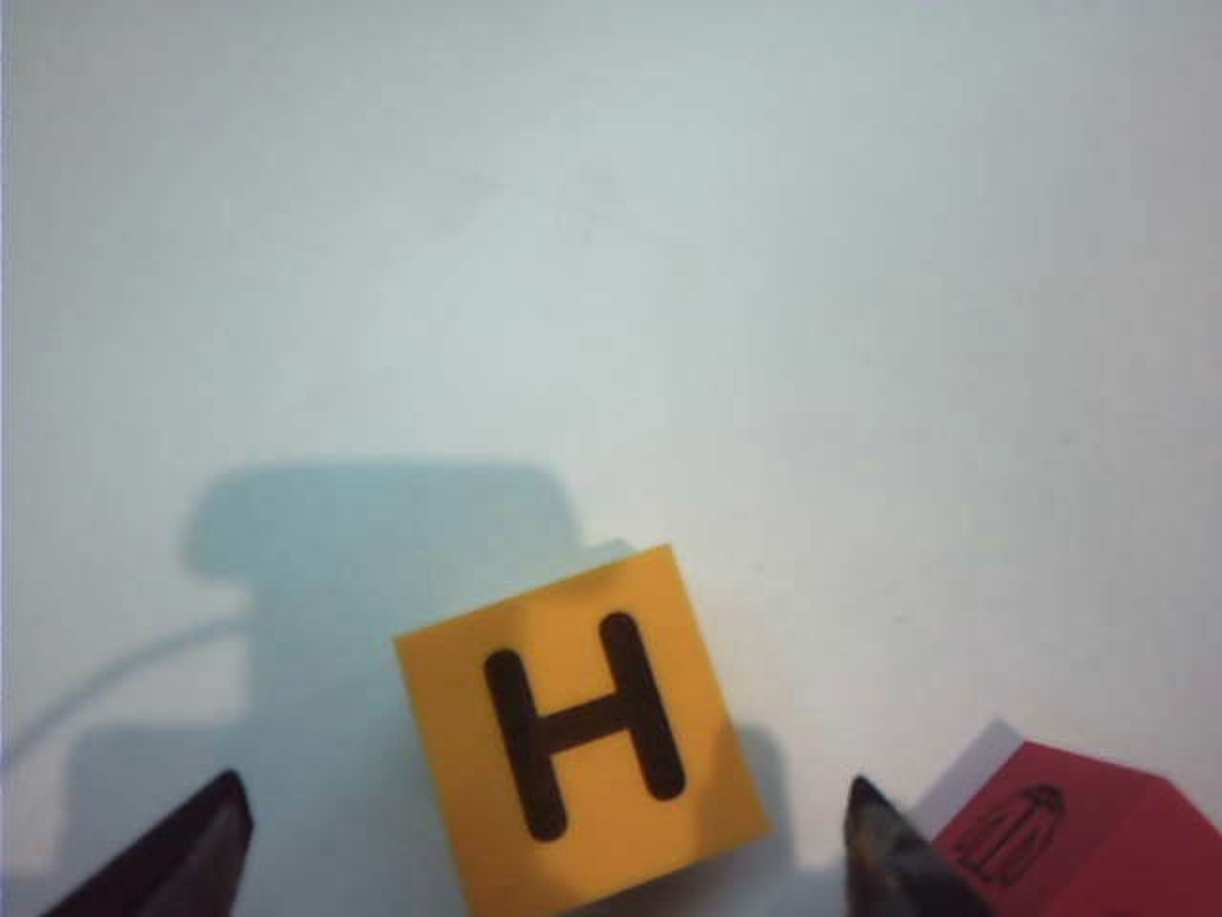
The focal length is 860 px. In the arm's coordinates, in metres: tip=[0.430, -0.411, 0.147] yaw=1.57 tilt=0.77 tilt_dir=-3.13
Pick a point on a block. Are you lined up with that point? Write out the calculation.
Block: at (583, 749)
Where the gripper would land, going straight down: (572, 770)
Offset right in the image ≈ 0.002 m
Offset up in the image ≈ 0.003 m
Image right, in the arm's axes = (cos(yaw), sin(yaw)) = (cos(1.57), sin(1.57)) = (0.001, 1.000)
Image up, in the arm's axes = (-sin(yaw), cos(yaw)) = (-1.000, 0.001)
Move = offset right × image right + offset up × image up = 0.002 × (0.001, 1.000) + 0.003 × (-1.000, 0.001) = (-0.003, 0.002) m
Goal = tip + move = (0.430, -0.411) + (-0.003, 0.002) = (0.427, -0.409) m
Length of the move = √((-0.003)² + 0.002²) = 0.004 m
Lined up (within 0.02 m)? 0.004 < 0.02, so yes
